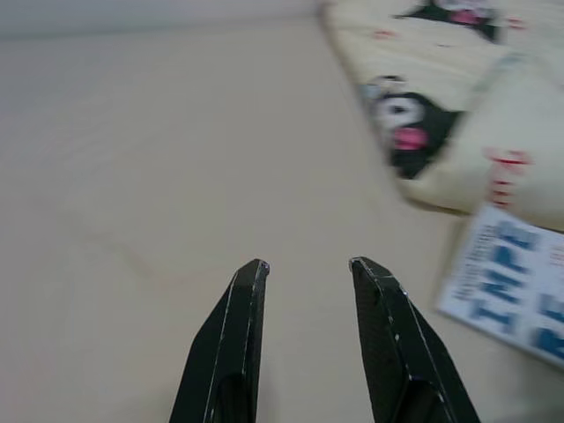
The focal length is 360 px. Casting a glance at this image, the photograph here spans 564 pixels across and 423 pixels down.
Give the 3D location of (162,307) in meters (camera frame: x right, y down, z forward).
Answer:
(-0.142, 0.113, 0.425)

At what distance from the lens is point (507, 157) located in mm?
443

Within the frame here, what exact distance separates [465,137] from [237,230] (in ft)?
1.053

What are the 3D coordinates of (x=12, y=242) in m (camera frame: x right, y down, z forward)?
(-0.364, 0.043, 0.486)

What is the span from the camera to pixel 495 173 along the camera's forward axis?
0.445 metres

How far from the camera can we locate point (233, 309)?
0.082 metres

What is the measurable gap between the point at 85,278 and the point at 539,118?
0.614 m

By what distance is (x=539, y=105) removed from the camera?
18.96 inches

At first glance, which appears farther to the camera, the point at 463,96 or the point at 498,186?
the point at 463,96

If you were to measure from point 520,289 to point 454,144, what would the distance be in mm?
188

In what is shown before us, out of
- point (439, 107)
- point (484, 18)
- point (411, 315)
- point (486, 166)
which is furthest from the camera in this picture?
point (484, 18)

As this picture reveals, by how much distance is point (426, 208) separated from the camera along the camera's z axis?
0.508 meters

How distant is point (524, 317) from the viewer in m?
0.390

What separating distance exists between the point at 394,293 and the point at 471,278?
1.278 feet

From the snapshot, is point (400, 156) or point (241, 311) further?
point (400, 156)

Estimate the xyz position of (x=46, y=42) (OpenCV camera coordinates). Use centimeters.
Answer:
(-56.3, -40.0, 86.0)

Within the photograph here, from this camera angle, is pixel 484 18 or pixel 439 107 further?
pixel 484 18

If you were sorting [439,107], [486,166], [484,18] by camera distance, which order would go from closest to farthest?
[486,166], [439,107], [484,18]

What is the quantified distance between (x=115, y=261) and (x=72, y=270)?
0.172 feet

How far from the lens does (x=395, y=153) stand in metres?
0.547

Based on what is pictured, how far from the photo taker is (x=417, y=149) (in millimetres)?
530

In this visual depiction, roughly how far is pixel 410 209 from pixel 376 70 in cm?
29.3

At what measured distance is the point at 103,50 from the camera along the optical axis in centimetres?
83.0
